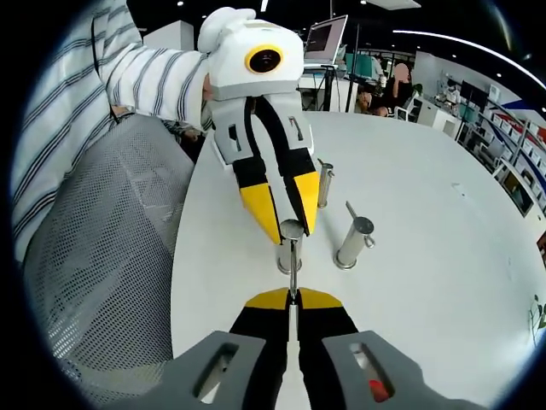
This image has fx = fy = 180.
point-to-point distance the metal pin at (293, 243)–pixel (212, 217) (centimetres) ... 14
point-to-point distance pixel (190, 293)–pixel (384, 180) (centimetres) ... 34
point-to-point distance pixel (237, 138)–pixel (267, 213) (centimetres) ... 6
point-to-point distance pixel (370, 172)–pixel (188, 243) (centimetres) ... 32
